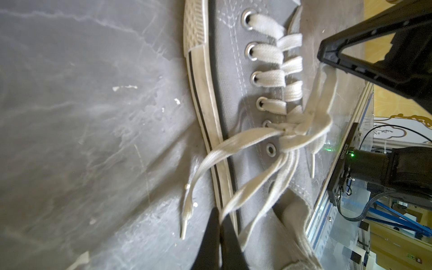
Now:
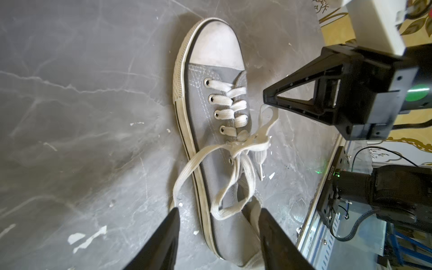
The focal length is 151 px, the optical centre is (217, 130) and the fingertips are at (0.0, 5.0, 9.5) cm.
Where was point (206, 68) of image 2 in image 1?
out of view
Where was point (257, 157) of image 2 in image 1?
[312, 145]
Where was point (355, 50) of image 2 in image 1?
out of view
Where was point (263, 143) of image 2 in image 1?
[325, 127]
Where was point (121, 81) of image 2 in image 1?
[88, 1]
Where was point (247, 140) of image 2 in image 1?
[304, 123]
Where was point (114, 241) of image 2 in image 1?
[104, 268]
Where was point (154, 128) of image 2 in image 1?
[155, 97]
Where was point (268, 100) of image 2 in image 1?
[326, 56]
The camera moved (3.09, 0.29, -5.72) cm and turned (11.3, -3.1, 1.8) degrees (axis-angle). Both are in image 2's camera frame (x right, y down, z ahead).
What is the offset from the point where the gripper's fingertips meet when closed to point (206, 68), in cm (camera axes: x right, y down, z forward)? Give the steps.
Match in image 1: out of view, so can't triangulate
Estimated depth ≈ 14.9 cm
Right of the camera ≈ -1.0 cm
Down from the camera ≈ -5.7 cm
From the fingertips = (right, down, depth) - fingertips = (-1.0, -5.7, 14.9) - (0.0, 5.0, 9.5) = (-1.0, -10.7, 5.4) cm
Would closing now pinch that exact spot? no
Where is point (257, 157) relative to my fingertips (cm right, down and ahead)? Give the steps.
Match in image 1: (312, 145)
Lens distortion: small
With the camera's turn undone = (312, 145) rotated by (-11.3, 3.1, -1.8) degrees = (329, 174)
Shift in x = 329 - 257 = 72 px
Pixels from centre = 329 - 217 = 112 px
Depth = (focal length × move right - pixels from centre × move ahead) / shift = (151 × 3.09 - 112 × (-5.72)) / 72 = (466.59 - (-640.64)) / 72 = 1107.23 / 72 = 15.4 cm
Right of the camera ≈ 4.2 cm
Down from the camera ≈ 2.5 cm
From the fingertips = (right, down, depth) - fingertips = (4.2, 2.5, 15.4) - (0.0, 5.0, 9.5) = (4.2, -2.5, 5.9) cm
Would closing now pinch that exact spot? no
